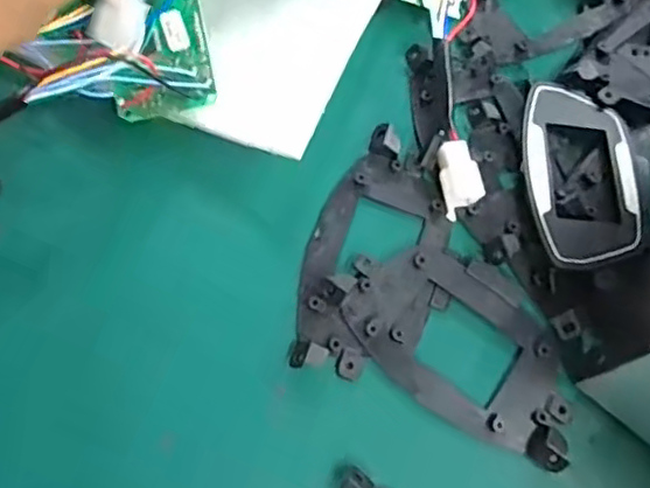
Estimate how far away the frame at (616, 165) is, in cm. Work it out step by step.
Edge pixels: (550, 83), (590, 267)
Physical size ≈ 9.5 cm
Apparent size = √((590 − 550)² + (267 − 83)²) = 188 px
Focal length ≈ 710 px
Depth = focal length × physical size / apparent size = 710 × 9.5 / 188 = 35.9 cm
